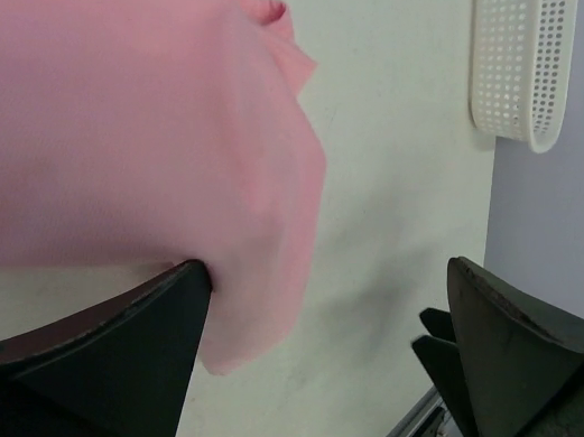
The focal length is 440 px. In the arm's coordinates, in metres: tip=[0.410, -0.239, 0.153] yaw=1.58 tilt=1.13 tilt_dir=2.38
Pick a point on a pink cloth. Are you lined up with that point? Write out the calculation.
Pink cloth: pixel (151, 137)
Going straight down, the gripper lands at: (161, 228)
Error right in the image ~ 0.003 m
Error up in the image ~ 0.042 m
Image right, in the arm's axes = (cos(yaw), sin(yaw)) = (cos(1.58), sin(1.58)) = (-0.009, 1.000)
Image up, in the arm's axes = (-sin(yaw), cos(yaw)) = (-1.000, -0.009)
Move = error right * image right + error up * image up = 0.003 * (-0.009, 1.000) + 0.042 * (-1.000, -0.009) = (-0.042, 0.003) m
Target = tip + move = (0.410, -0.239) + (-0.042, 0.003) = (0.368, -0.236) m
Length of the move = sqrt((-0.042)**2 + 0.003**2) = 0.042 m
Lined up (within 0.02 m)? 0.042 >= 0.02, so no
